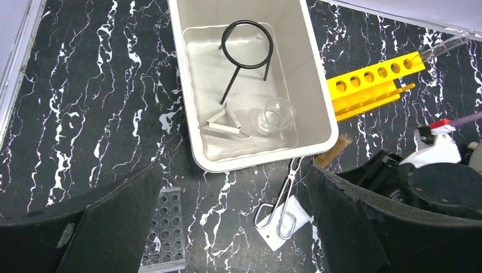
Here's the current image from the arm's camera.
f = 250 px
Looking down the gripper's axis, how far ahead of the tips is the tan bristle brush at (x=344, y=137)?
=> 10.0 inches
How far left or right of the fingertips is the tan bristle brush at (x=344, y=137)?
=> 9.1 inches right
